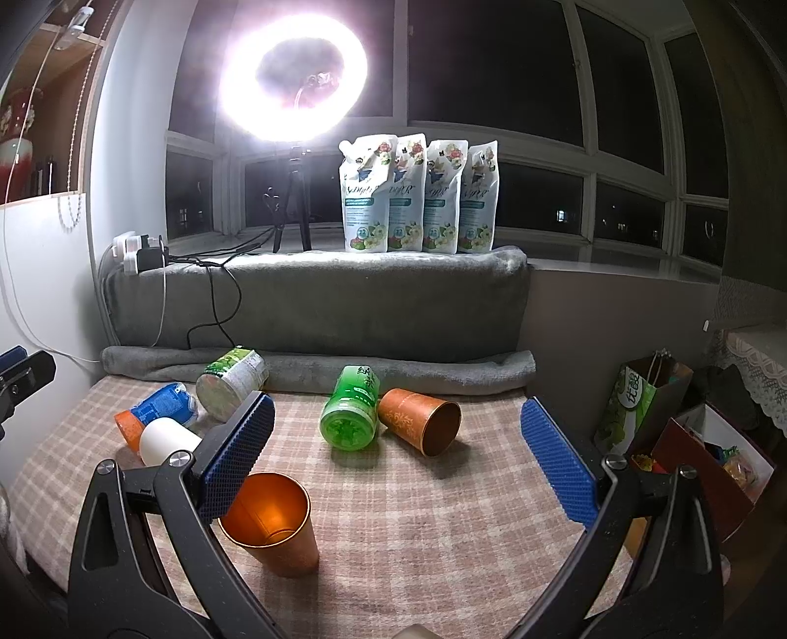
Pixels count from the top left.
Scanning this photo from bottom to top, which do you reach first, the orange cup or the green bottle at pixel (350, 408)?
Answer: the orange cup
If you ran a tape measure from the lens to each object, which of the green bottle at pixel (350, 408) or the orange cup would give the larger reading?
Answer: the green bottle
